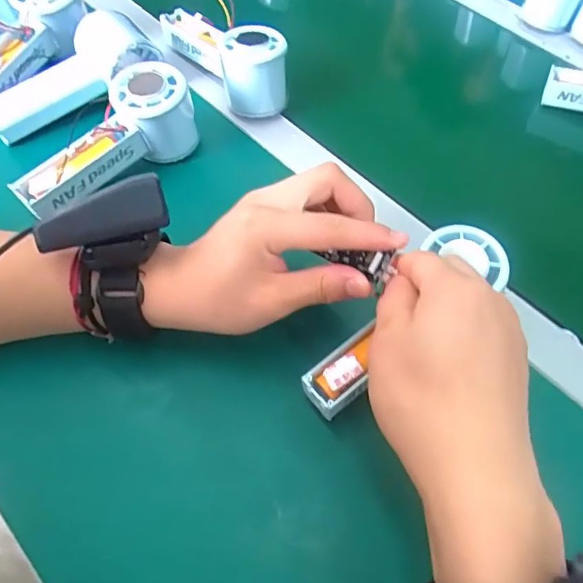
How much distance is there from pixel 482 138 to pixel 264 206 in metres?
1.12

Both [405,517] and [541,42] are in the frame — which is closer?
[405,517]

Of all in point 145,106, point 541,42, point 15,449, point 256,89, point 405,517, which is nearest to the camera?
point 405,517

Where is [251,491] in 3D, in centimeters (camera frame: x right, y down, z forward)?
(-2.2, 11.7, 30.3)

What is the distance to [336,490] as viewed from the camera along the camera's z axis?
29.6cm

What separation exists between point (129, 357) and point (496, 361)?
23.2 centimetres

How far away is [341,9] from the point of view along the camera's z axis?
1132 mm

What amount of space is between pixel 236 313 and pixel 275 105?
244 mm

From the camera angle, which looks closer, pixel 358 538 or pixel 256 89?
pixel 358 538

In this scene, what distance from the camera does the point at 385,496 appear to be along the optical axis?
28.6cm

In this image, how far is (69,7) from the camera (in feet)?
1.59

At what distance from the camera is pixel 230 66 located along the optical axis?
442 millimetres

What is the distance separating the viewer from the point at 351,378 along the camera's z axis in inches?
11.98

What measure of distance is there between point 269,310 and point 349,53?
46.63 inches

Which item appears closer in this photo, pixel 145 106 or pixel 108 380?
pixel 108 380

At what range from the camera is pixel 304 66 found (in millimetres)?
1428

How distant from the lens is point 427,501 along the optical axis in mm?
199

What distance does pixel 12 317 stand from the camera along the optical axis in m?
0.33

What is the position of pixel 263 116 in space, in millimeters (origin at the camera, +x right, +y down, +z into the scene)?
(-24, -160, 469)

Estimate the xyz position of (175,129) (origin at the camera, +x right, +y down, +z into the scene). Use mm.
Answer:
(-93, -132, 426)

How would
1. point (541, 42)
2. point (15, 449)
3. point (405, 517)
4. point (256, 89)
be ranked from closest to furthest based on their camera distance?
point (405, 517) < point (15, 449) < point (256, 89) < point (541, 42)

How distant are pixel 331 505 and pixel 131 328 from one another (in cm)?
16.8

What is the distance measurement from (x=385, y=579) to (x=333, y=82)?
1.39 m
